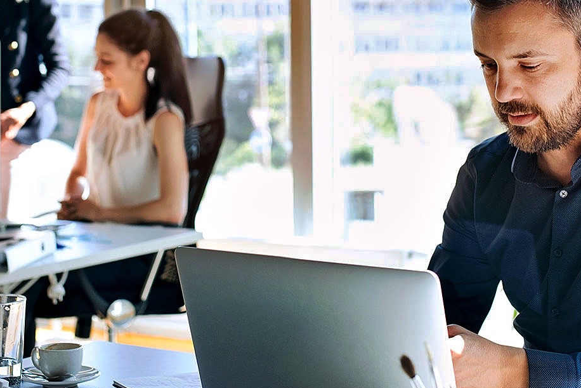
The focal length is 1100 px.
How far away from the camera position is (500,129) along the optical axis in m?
3.97

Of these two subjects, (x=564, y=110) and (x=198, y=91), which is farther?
(x=198, y=91)

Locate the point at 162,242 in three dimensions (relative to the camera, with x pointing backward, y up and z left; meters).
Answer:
(-2.94, -0.13, 0.33)

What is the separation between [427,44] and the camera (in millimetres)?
4118

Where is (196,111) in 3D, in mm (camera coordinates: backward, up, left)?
(-3557, 262, 298)

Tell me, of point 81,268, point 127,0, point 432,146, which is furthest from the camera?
point 127,0

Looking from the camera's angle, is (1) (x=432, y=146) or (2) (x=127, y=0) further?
(2) (x=127, y=0)

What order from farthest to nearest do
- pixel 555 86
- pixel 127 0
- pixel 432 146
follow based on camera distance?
pixel 127 0 → pixel 432 146 → pixel 555 86

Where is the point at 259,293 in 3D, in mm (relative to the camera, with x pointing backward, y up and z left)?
(-1115, -101, 31)

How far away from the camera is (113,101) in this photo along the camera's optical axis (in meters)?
3.73

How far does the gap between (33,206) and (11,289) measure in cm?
233

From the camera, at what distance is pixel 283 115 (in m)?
4.52

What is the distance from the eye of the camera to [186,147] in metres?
3.50

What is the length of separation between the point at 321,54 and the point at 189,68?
0.94 meters

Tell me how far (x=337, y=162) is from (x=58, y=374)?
9.67 feet

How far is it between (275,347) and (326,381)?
0.22 feet

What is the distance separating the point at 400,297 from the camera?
1010 millimetres

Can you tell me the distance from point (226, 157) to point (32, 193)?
989mm

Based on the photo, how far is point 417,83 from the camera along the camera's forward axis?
13.6 ft

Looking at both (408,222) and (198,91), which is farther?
(408,222)

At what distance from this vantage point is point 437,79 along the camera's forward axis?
4096mm

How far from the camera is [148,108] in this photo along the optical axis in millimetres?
3594

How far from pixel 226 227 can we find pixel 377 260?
0.95 meters
